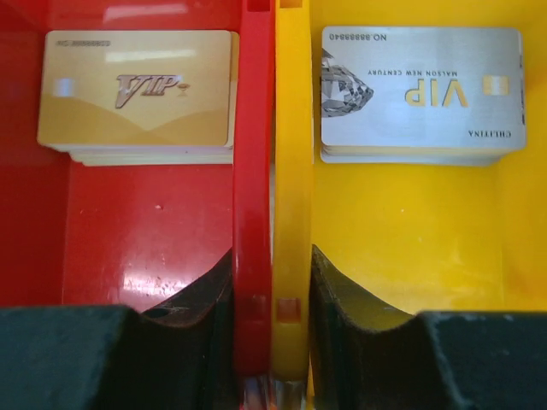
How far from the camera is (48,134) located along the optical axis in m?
0.157

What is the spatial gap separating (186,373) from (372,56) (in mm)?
150

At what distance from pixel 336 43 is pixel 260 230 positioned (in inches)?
4.24

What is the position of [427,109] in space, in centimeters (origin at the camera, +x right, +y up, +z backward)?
(6.7, 4.6, -15.3)

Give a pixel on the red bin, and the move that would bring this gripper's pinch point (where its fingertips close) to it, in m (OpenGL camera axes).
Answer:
(128, 231), offset (-0.080, 0.007, -0.030)

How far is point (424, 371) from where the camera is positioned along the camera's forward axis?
3.6 cm

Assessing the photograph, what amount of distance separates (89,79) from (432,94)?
162 mm

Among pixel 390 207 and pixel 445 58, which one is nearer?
pixel 445 58

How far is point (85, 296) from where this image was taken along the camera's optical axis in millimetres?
175

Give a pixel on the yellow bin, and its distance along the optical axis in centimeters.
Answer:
[410, 231], 17.5 centimeters

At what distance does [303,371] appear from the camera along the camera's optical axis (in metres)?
0.091

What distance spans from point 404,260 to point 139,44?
17.0 centimetres

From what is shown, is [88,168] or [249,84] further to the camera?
[88,168]

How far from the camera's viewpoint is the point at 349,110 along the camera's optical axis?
15.3 centimetres

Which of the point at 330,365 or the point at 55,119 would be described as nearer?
the point at 330,365

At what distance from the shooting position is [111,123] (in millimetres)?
156

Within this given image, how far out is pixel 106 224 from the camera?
178 millimetres

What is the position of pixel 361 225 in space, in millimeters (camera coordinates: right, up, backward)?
(43, -8, -176)

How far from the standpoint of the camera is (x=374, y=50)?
154mm
